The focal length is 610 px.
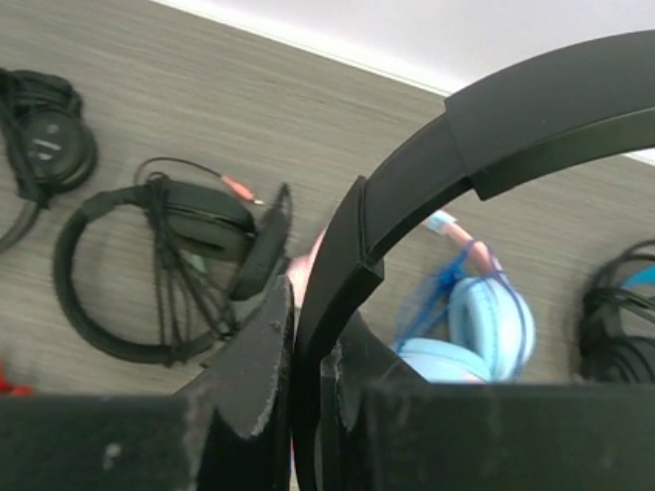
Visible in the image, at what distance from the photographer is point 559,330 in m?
0.596

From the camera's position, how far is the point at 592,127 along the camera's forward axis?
0.231 ft

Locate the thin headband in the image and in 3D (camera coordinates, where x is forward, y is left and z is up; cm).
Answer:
(573, 106), at (7.4, -3.0, 1.7)

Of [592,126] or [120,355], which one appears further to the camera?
[120,355]

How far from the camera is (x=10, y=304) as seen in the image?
1.626ft

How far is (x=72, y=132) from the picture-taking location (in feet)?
1.617

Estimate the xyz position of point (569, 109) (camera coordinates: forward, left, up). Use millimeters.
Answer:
(74, -30, 17)

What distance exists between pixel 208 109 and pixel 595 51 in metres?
0.545

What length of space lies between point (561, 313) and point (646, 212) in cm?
17.3

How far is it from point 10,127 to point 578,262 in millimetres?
545

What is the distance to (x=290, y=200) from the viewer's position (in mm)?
548

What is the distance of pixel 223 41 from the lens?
62.5 centimetres

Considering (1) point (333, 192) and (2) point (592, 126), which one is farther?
(1) point (333, 192)

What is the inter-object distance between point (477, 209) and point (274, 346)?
1.786ft

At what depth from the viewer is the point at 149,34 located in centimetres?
60.9

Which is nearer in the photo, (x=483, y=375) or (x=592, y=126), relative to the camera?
(x=592, y=126)

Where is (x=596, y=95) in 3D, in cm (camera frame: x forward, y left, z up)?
(7.4, -3.3, 1.9)

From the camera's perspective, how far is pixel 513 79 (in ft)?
0.279
